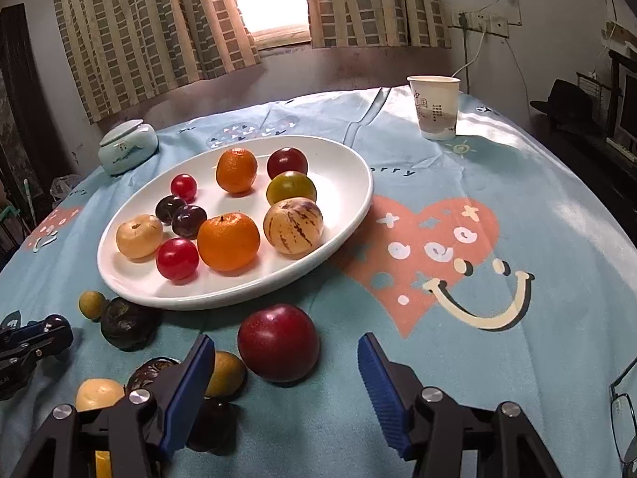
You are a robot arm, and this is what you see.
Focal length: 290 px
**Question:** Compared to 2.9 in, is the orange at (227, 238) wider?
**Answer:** no

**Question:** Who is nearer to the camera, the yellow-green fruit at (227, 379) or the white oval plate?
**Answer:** yellow-green fruit

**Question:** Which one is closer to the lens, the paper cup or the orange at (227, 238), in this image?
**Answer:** orange

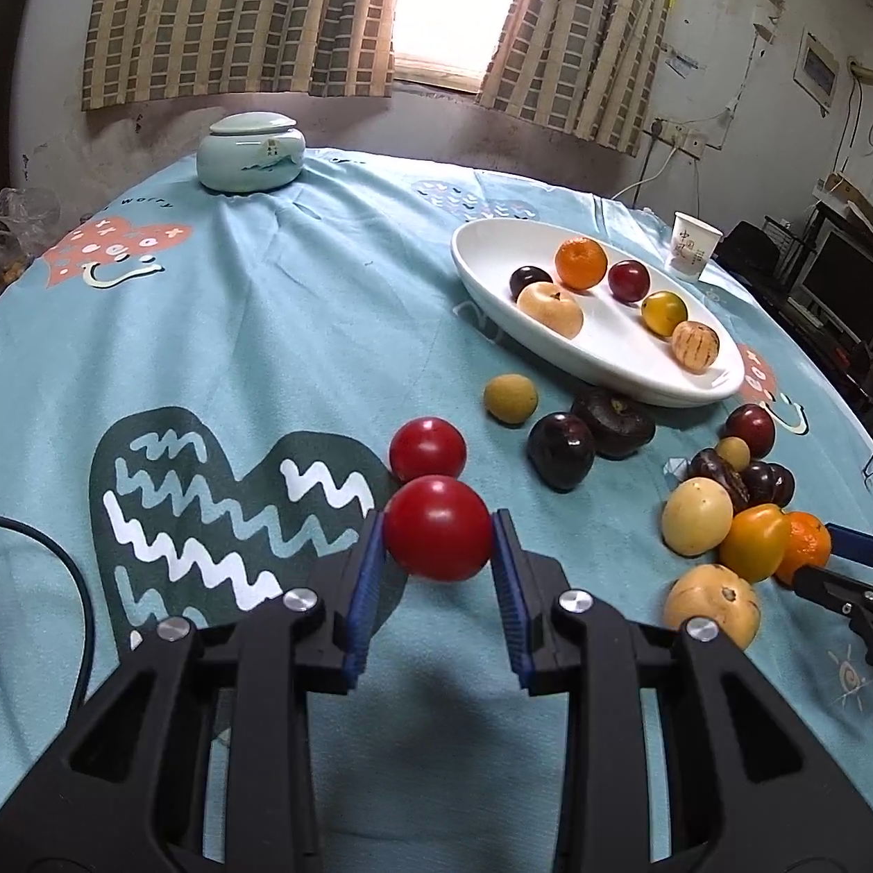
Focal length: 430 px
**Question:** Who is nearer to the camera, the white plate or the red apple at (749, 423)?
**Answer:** red apple

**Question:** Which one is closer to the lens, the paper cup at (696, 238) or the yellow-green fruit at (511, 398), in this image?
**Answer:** yellow-green fruit

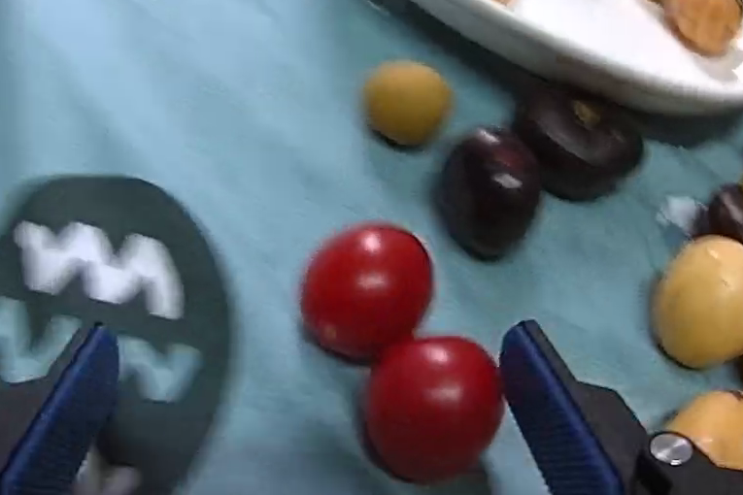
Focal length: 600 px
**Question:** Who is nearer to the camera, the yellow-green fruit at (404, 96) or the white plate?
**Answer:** yellow-green fruit

